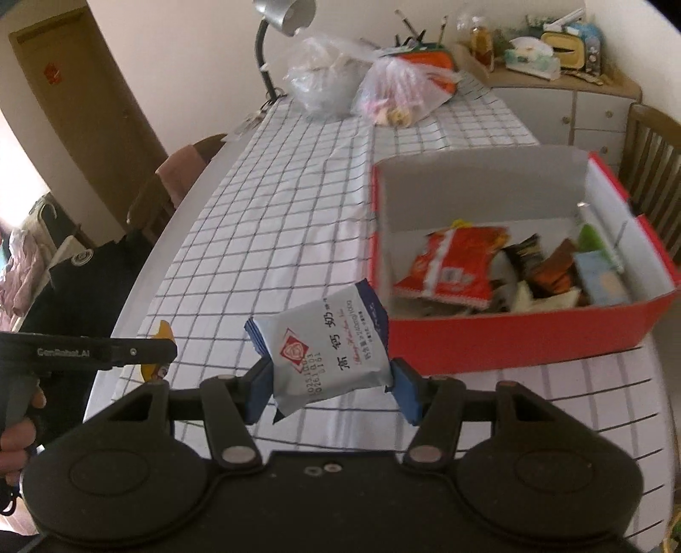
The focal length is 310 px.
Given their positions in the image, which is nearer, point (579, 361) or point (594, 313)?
point (594, 313)

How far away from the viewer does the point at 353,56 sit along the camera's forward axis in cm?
52.2

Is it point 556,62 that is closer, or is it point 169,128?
point 556,62

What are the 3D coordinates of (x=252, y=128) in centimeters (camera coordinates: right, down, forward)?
(-25.3, -49.7, 87.1)

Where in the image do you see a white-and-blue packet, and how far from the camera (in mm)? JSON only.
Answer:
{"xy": [327, 340], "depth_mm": 139}

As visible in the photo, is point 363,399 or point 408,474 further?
point 363,399

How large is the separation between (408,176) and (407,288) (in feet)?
0.433

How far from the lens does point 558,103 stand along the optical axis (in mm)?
619

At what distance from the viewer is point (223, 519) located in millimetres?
39

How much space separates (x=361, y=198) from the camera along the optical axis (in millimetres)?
469

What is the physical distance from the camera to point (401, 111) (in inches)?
22.60

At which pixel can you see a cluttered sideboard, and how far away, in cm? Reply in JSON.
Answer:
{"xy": [574, 98], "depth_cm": 58.9}

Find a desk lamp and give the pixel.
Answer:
(280, 13)

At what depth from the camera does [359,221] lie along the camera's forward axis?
439mm

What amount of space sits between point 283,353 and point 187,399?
0.195 ft

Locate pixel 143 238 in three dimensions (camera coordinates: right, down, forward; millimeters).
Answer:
(-549, -146, 787)

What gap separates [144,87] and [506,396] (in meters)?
1.485

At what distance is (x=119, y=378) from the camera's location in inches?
15.12

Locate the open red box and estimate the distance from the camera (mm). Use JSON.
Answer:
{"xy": [510, 335], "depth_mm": 201}

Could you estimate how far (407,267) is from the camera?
0.366 m

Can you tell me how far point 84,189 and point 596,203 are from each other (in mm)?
2491
